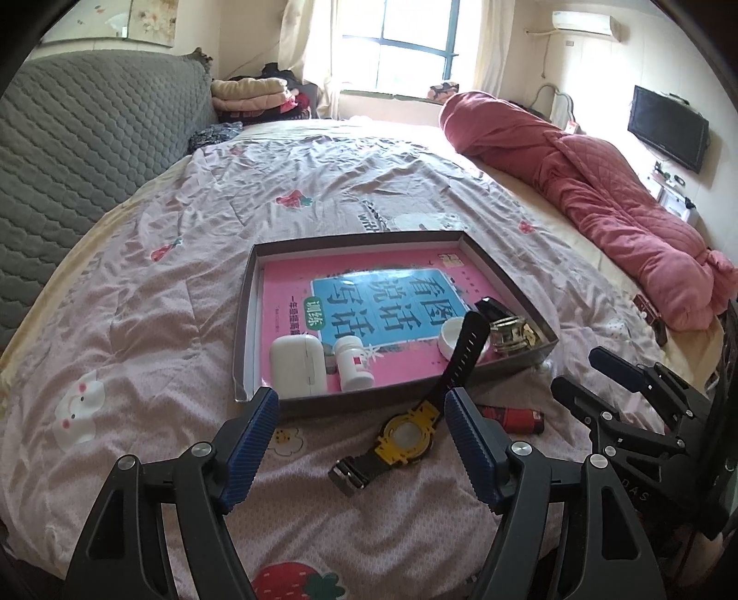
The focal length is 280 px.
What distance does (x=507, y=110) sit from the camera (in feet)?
2.416

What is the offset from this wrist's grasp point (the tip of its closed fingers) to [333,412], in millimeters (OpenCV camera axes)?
(-24, 41, 83)

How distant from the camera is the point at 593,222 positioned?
567 millimetres

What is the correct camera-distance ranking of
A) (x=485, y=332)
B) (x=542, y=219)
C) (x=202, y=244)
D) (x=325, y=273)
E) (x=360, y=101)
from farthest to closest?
(x=360, y=101), (x=542, y=219), (x=202, y=244), (x=325, y=273), (x=485, y=332)

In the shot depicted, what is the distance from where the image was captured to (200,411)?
0.196 m

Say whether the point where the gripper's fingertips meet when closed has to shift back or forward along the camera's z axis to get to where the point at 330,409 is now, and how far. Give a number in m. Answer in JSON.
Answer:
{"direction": "forward", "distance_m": 0.080}

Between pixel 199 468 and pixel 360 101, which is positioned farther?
pixel 360 101

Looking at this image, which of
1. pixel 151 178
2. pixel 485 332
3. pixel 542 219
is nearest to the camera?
pixel 485 332

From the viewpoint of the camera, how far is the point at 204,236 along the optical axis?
15.72 inches

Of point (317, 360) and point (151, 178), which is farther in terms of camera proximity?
point (151, 178)

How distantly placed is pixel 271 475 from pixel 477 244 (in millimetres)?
369

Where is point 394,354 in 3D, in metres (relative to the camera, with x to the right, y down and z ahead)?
(0.028, 0.036, 0.263)

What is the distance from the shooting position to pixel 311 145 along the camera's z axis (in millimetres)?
804

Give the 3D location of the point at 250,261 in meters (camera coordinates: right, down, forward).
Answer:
(-0.135, -0.065, 0.314)

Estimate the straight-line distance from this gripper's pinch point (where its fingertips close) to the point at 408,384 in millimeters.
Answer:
85

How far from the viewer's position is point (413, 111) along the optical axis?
237.4 cm

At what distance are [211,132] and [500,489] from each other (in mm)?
1542

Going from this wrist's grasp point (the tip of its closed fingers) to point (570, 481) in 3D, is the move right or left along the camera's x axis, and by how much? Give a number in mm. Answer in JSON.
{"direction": "right", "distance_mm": 62}

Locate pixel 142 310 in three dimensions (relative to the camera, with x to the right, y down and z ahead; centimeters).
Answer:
(-26.9, -0.7, 26.8)

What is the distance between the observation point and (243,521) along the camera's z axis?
14.7cm

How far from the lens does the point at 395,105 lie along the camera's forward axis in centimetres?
231.7

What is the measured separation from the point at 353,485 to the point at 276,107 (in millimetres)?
1981

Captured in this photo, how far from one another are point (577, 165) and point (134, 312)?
117.2cm

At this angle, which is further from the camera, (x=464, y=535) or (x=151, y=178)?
(x=151, y=178)

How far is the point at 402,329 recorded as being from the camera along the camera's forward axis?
28.6 cm

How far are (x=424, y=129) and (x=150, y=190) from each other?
4.682 feet

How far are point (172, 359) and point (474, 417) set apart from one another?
10.88 inches
